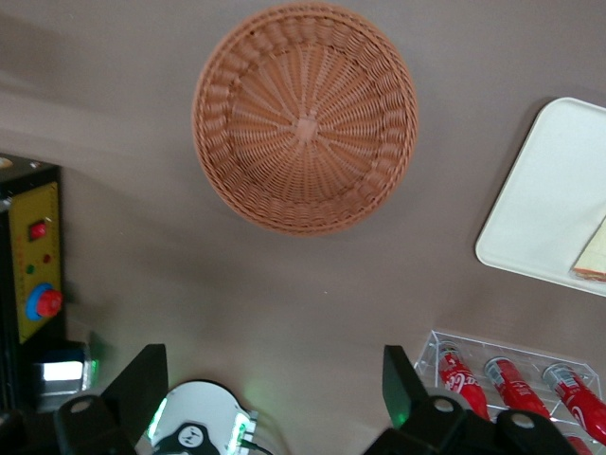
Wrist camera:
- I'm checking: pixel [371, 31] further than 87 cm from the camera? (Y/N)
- N
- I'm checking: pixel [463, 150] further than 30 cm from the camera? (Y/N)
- Y
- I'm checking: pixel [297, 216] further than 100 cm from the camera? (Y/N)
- N
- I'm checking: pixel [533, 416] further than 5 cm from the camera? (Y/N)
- Y
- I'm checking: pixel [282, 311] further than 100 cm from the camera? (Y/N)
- N
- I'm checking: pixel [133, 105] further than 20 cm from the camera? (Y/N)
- Y
